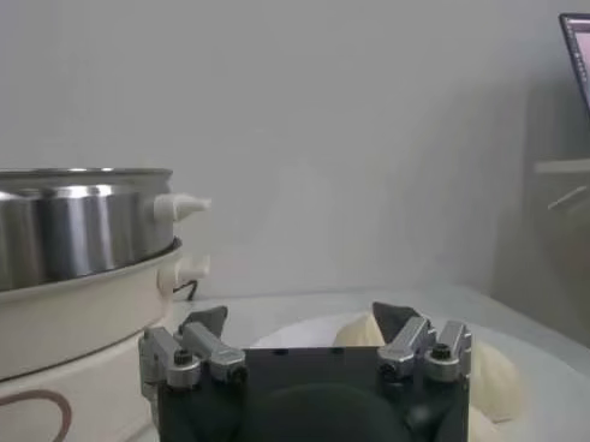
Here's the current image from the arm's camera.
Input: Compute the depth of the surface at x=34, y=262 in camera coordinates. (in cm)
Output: around 25.3 centimeters
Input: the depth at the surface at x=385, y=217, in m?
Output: around 0.738 meters
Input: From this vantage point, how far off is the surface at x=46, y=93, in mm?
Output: around 654 millimeters
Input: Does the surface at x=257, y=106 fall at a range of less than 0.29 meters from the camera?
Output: nope
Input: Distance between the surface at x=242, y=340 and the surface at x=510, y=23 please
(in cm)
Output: around 74.3 centimeters
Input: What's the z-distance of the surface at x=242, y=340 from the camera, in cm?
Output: around 51.4 centimeters
